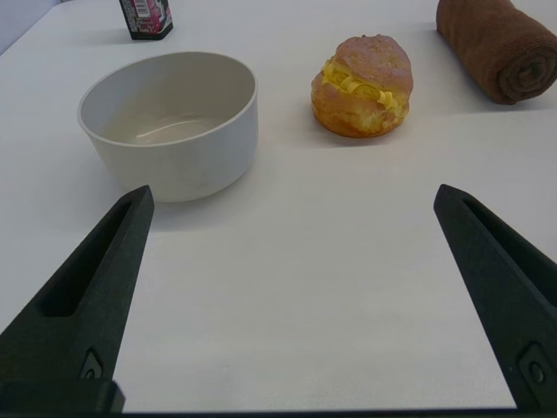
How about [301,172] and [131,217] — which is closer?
[131,217]

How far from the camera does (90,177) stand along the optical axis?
263mm

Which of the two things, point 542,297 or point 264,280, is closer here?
point 542,297

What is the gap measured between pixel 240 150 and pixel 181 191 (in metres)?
0.044

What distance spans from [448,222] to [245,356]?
4.28 inches

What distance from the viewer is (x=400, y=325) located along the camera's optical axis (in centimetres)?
17.8

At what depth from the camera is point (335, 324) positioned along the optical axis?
0.180 metres

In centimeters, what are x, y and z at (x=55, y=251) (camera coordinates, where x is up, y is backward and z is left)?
(-2.6, -21.9, 13.5)

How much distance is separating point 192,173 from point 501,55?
0.238 meters

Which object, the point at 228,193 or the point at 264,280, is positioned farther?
the point at 228,193

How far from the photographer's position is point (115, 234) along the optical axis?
0.305 ft

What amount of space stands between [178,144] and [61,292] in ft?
0.422

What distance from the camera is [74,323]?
0.227 feet

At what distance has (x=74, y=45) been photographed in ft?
1.396

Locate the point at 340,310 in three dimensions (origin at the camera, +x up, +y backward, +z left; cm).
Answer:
(-5.0, -18.5, -3.0)

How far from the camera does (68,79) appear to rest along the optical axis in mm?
368

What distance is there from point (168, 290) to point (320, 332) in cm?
8.2

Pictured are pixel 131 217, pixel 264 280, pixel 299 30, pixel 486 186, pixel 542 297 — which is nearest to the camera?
pixel 542 297

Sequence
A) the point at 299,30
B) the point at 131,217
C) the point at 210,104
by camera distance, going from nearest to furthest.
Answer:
1. the point at 131,217
2. the point at 210,104
3. the point at 299,30

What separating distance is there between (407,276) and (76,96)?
0.331 metres

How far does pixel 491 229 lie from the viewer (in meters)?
0.099

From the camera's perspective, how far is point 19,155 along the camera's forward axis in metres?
0.285

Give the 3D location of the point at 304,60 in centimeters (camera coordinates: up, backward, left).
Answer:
(14.7, -37.2, -2.5)
